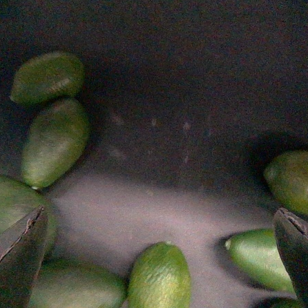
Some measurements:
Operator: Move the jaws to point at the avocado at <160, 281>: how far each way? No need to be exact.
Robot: 1 centimetre to the right, 14 centimetres down
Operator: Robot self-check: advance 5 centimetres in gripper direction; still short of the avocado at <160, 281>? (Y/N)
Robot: Y
